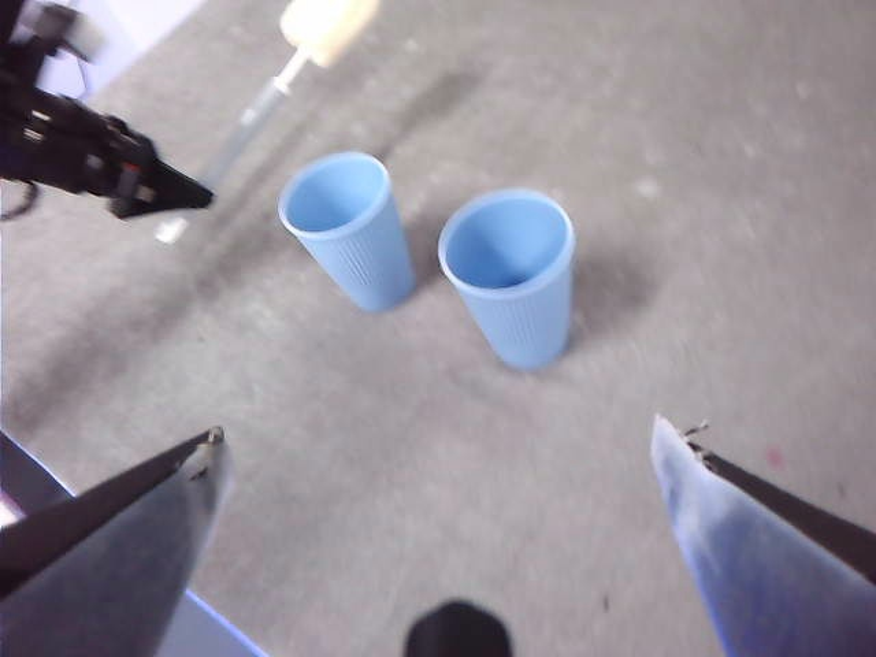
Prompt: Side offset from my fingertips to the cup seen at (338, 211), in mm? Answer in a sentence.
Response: The side-to-side move that centers the gripper on the cup seen at (338, 211) is 85 millimeters to the left.

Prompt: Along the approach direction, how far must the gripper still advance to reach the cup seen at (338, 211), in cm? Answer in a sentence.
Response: To be level with the cup seen at (338, 211), the gripper must still advance 36.6 centimeters.

